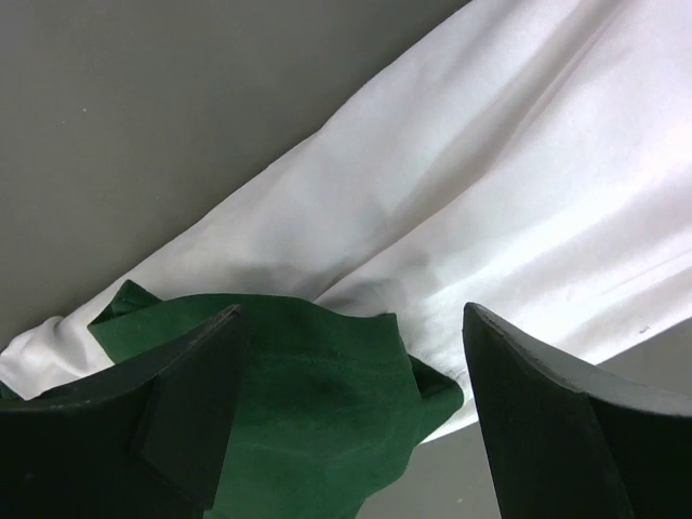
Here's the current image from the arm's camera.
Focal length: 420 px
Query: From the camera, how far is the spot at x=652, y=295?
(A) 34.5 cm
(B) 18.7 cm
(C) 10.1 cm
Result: (B)
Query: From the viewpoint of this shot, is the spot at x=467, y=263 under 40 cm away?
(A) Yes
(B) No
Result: (A)
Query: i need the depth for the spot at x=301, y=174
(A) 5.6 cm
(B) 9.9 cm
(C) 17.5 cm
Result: (C)
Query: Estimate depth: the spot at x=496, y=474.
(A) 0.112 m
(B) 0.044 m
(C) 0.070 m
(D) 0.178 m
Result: (A)
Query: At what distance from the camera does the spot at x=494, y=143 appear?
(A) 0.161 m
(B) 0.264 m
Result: (A)
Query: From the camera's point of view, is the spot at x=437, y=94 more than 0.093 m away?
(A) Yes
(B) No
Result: (A)
